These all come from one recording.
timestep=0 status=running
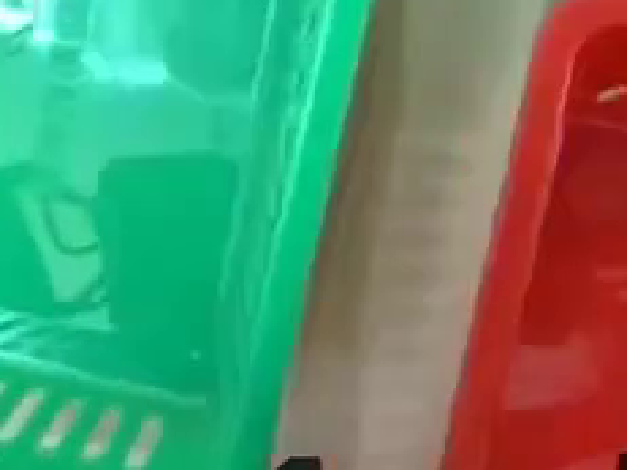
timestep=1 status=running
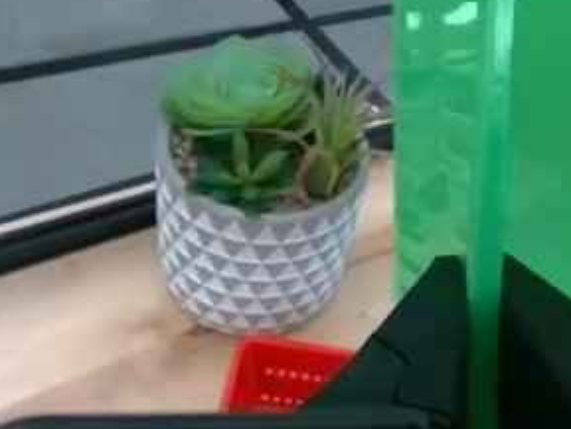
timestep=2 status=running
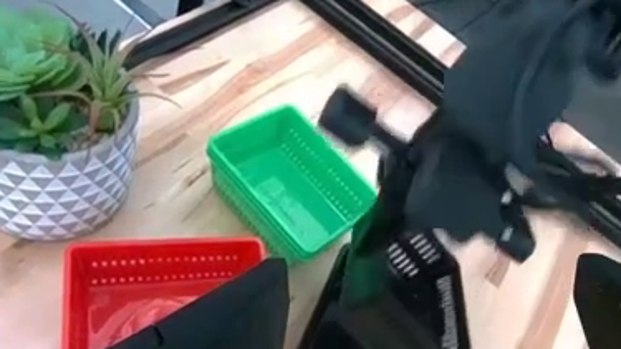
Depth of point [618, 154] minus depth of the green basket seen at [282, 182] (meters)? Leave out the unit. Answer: 1.757
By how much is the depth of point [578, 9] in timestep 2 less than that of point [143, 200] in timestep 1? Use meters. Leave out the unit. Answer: 0.244
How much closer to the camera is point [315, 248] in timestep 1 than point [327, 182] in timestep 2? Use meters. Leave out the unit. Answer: 0.204
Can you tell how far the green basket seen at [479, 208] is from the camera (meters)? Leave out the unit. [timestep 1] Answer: 0.086
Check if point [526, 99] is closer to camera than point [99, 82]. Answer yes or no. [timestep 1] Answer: yes
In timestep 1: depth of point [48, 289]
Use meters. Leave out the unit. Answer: 0.470
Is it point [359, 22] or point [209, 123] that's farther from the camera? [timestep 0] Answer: point [209, 123]
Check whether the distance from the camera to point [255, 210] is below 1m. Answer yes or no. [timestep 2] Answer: yes
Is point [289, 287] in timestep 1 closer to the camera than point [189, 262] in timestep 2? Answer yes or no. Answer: yes
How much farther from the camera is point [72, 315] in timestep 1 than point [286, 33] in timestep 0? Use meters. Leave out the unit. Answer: 0.307
